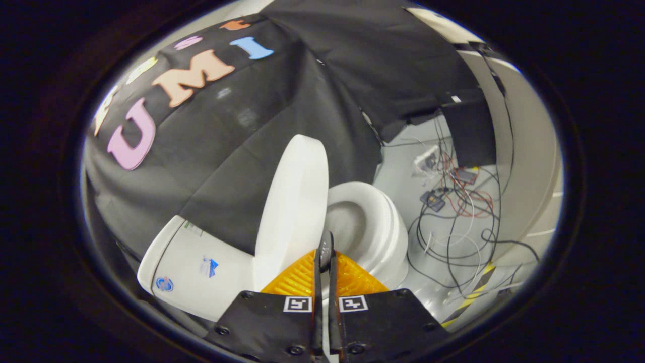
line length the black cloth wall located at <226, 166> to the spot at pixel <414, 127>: 112.5 centimeters
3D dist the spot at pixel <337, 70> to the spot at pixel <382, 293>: 110.4 centimeters
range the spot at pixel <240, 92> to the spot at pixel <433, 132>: 105.7 centimeters
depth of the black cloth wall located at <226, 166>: 59.0 centimeters
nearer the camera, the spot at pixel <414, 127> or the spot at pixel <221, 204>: the spot at pixel <221, 204>
